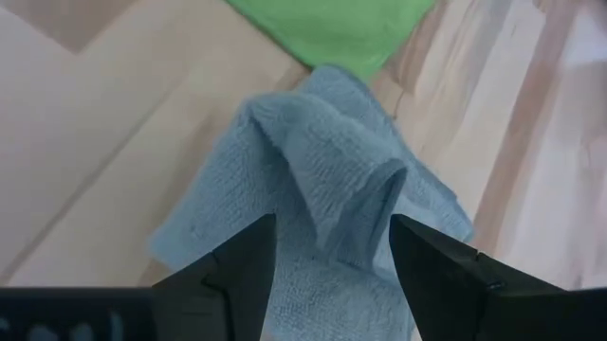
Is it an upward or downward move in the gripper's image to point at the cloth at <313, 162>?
Up.

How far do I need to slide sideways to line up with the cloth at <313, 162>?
Left by 7 mm.

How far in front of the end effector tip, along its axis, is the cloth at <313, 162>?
Roughly 26 mm.

